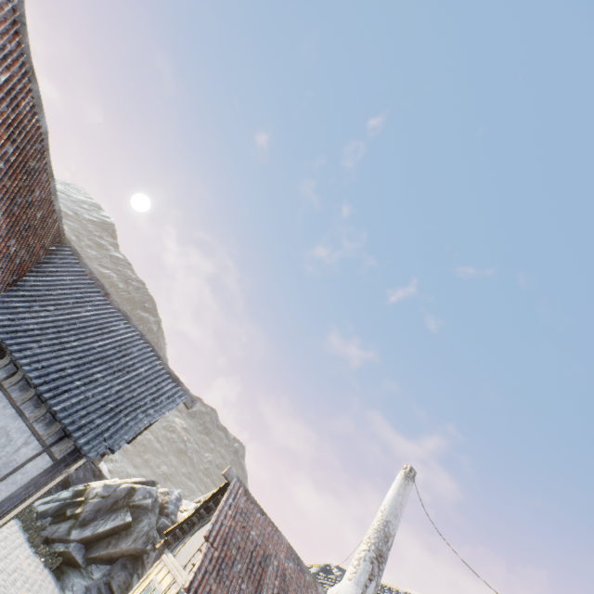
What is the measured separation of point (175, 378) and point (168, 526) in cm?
997

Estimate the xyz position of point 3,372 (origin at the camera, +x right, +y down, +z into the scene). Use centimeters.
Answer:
(-716, 184, 724)

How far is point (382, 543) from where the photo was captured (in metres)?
11.8

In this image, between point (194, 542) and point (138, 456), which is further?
point (138, 456)

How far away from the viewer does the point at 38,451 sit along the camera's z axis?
22.7 feet

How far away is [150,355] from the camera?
1024 centimetres

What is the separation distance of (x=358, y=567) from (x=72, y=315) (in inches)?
530

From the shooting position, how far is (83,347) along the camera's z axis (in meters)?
8.43

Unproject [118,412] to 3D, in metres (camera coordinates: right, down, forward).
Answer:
(-4.74, 3.07, 7.88)

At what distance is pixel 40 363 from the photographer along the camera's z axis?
23.5 ft

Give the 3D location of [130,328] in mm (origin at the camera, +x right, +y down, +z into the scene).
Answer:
(-5864, 1094, 10453)

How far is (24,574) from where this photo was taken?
31.1ft

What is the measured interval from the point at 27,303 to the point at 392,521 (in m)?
15.3

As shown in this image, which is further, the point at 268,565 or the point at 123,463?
the point at 123,463

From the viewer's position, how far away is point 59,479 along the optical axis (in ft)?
27.1

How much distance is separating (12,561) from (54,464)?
602 centimetres

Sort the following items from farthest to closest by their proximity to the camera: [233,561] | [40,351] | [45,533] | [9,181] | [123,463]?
[123,463] > [45,533] > [233,561] > [40,351] > [9,181]

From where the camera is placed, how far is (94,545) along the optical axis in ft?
42.8

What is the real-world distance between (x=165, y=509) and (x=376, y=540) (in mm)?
10807

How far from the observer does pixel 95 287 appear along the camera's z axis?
411 inches

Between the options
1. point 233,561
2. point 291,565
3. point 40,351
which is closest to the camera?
point 40,351

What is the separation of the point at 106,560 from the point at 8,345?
1210cm

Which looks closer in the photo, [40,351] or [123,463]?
[40,351]
